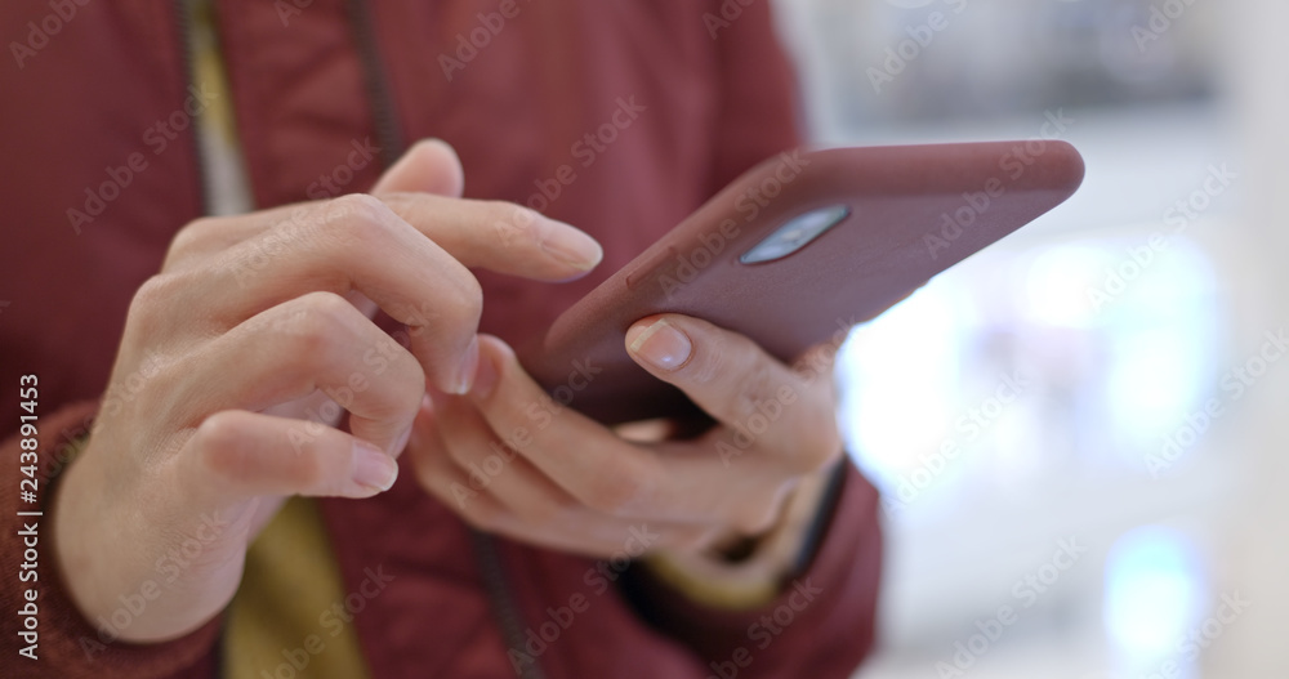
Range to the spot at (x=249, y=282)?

Roughly 23.0 centimeters

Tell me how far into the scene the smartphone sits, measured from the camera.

Roughly 23.2 centimeters

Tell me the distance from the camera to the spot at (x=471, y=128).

Roughly 34.6 centimeters

